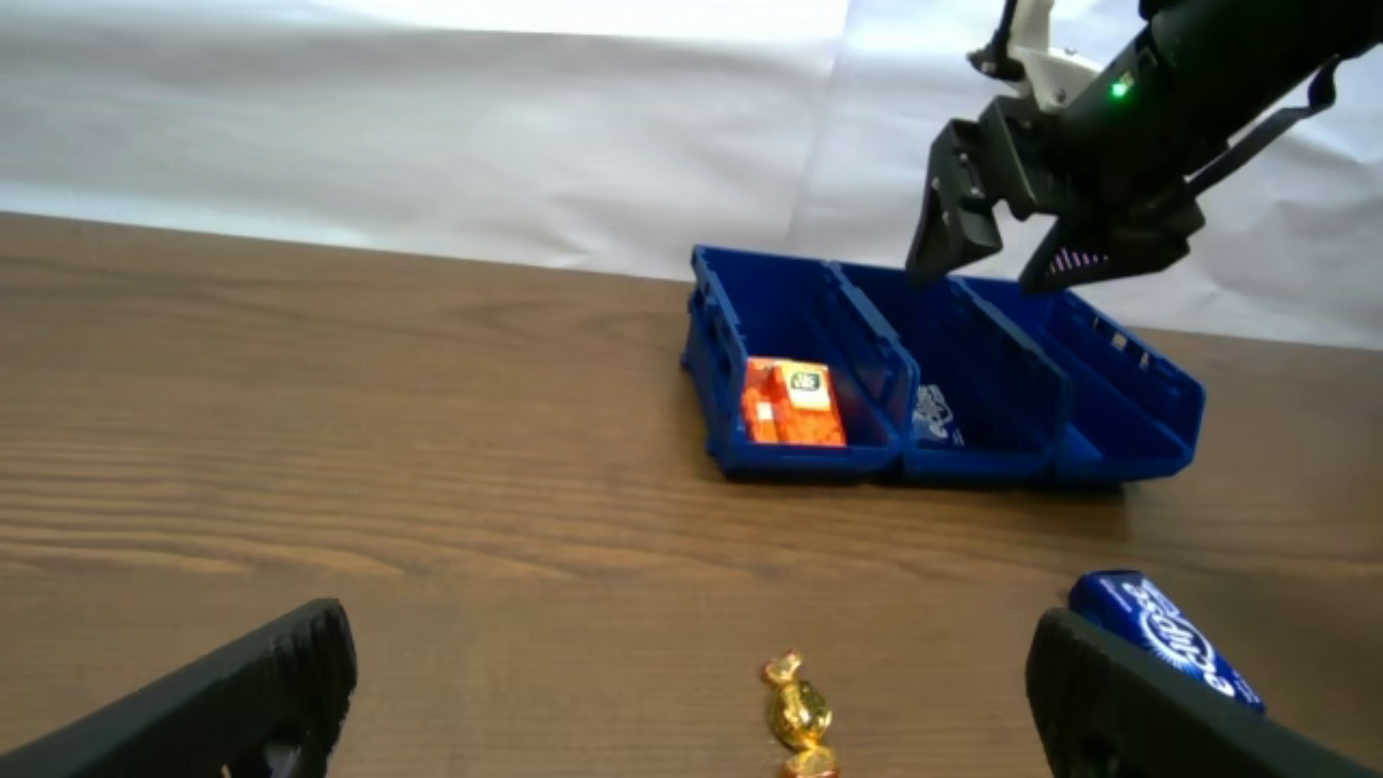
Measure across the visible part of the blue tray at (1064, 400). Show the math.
True span ≈ 32.0 cm
Opposite edges: (683, 357), (1200, 417)
Apparent span = √((1200 - 683)² + (417 - 357)²) = 520 px
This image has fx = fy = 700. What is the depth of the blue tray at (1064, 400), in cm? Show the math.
Depth = focal length · true span / apparent span = 700 · 32.0 / 520 = 43.1 cm
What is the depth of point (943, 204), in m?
0.334
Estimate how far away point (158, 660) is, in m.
0.252
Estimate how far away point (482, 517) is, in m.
0.340
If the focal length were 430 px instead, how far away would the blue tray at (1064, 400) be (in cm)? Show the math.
Depth = focal length · true span / apparent span = 430 · 32.0 / 520 = 26.5 cm
